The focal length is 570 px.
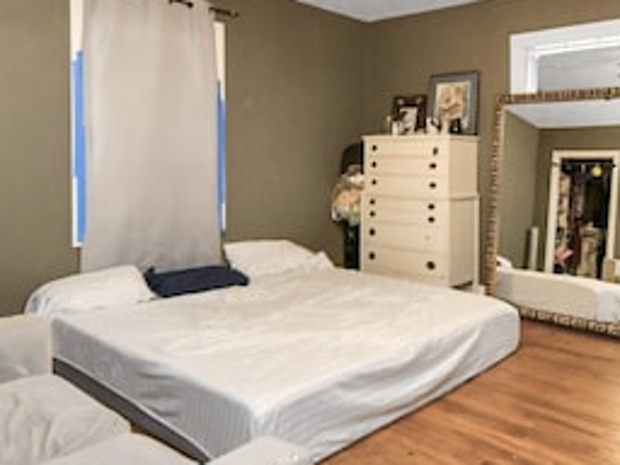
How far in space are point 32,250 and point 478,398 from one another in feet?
8.28

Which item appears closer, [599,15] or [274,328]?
[274,328]

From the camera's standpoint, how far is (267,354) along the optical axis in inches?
96.0

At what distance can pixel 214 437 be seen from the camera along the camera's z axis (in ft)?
7.06

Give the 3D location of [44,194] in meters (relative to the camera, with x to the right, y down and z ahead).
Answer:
(-1.44, -0.26, 3.47)

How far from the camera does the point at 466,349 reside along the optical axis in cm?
279

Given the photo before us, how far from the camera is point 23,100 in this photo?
333 centimetres

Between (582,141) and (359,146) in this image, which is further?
(359,146)

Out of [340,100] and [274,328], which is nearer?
[274,328]

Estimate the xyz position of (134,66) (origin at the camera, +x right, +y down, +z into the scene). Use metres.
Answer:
(-1.03, -1.05, 3.58)

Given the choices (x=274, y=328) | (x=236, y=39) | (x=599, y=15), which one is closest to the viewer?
(x=274, y=328)

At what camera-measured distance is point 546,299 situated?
12.4 ft

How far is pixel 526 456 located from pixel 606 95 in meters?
2.40

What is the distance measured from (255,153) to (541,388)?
8.41 feet

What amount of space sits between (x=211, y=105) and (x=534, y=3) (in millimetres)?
2412

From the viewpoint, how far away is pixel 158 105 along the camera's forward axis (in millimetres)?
3693

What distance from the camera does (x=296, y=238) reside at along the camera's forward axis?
4.64 meters

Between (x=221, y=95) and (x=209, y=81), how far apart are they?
7.5 inches

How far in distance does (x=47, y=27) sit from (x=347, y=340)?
2442 millimetres

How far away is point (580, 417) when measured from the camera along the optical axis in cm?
244

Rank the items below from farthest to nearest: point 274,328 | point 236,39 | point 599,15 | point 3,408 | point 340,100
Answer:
point 340,100 → point 236,39 → point 599,15 → point 274,328 → point 3,408

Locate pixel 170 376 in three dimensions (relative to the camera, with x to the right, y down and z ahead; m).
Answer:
(-0.48, 0.50, 2.30)

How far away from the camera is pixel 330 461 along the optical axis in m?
2.26
